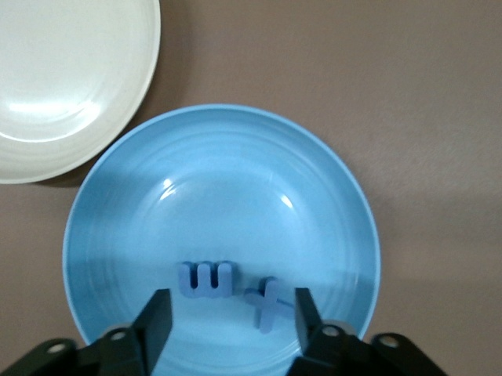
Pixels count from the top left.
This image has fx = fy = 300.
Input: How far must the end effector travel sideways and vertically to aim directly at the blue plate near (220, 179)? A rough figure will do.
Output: Left 1 centimetre, up 6 centimetres.
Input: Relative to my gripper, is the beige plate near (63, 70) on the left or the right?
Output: Left.
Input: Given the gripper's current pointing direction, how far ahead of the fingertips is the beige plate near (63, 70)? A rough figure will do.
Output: About 7 centimetres.
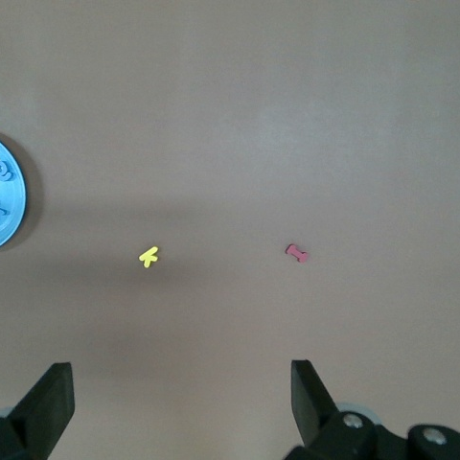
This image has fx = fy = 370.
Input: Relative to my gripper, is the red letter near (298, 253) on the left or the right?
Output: Right.
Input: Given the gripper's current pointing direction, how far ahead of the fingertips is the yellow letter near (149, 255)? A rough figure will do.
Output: About 43 centimetres.
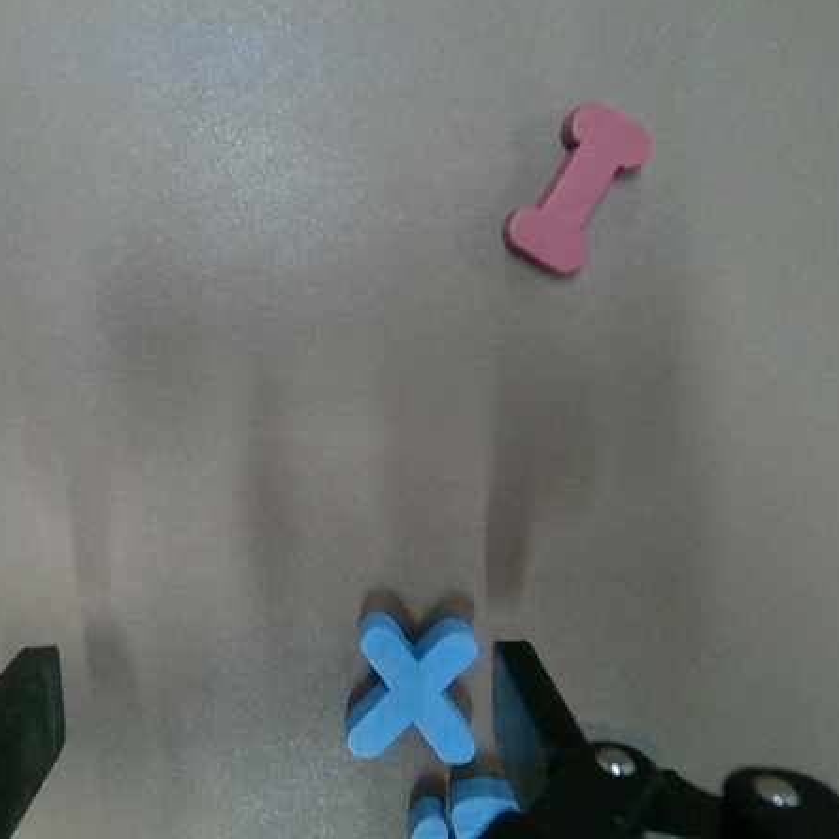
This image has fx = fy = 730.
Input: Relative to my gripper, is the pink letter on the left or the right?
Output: Right.
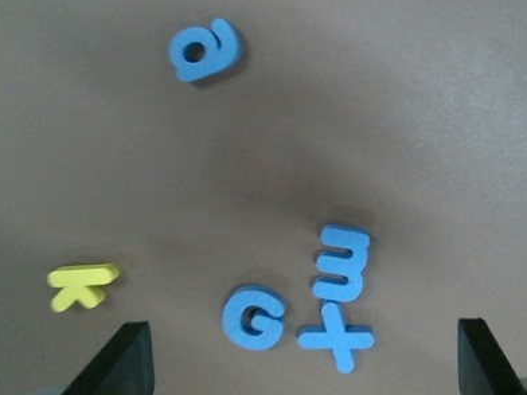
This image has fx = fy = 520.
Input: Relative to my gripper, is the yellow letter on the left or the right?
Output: Left.
